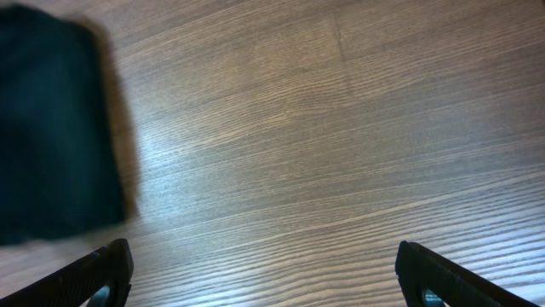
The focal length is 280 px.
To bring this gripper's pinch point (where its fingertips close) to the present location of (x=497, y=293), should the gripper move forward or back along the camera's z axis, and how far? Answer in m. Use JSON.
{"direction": "back", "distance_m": 0.035}

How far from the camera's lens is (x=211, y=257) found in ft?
1.074

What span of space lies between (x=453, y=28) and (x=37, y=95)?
0.497m

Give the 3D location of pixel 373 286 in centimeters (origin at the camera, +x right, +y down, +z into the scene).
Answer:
(11.3, 14.5, 29.9)

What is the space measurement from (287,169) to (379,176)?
0.100 metres

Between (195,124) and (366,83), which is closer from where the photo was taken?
(366,83)

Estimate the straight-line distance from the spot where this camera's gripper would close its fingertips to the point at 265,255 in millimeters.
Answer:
237

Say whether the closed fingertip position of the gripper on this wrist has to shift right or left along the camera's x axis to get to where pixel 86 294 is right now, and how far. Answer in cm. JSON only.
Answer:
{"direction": "left", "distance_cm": 4.8}

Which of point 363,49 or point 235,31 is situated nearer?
point 363,49

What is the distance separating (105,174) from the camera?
1.126 feet

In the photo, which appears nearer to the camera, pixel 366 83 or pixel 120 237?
pixel 366 83

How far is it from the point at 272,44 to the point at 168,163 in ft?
0.611

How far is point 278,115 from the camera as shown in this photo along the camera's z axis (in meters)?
0.313

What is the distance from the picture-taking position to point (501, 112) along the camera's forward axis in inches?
10.94

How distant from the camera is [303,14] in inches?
12.13

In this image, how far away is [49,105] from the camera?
0.349 m

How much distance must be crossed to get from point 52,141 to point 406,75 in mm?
433

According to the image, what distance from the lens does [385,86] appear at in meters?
0.295

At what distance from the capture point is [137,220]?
34.2 centimetres

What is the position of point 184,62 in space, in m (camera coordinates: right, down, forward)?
(-0.103, -0.108, 0.331)

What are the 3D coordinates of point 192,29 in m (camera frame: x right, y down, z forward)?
(-0.092, -0.147, 0.329)

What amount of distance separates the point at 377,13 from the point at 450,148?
16.3 cm

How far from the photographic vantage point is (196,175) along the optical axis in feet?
1.081

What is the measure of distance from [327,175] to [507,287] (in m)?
0.211

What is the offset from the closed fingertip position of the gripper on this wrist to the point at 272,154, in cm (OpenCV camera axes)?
(0.3, -3.3, 22.0)
